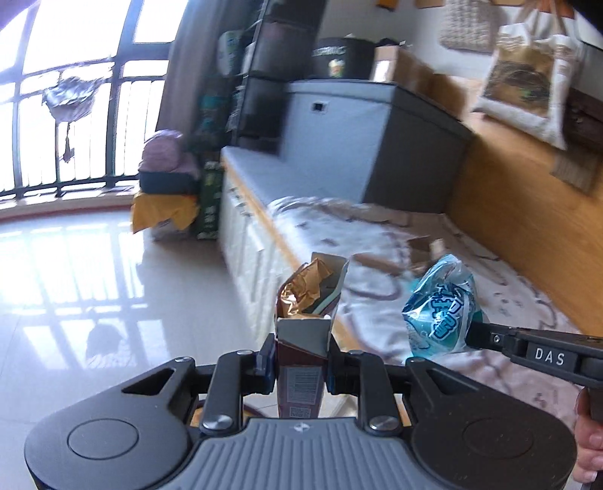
Tell me which of point (477, 66) and point (374, 329) is more distant from the lens.
Answer: point (477, 66)
Looking at this photo, what's the depth of point (155, 408), in metres?
Answer: 0.061
Which is at a greater distance from the camera, the yellow sack seen at (166, 199) or the glossy tiled floor seen at (93, 283)?
Answer: yellow sack
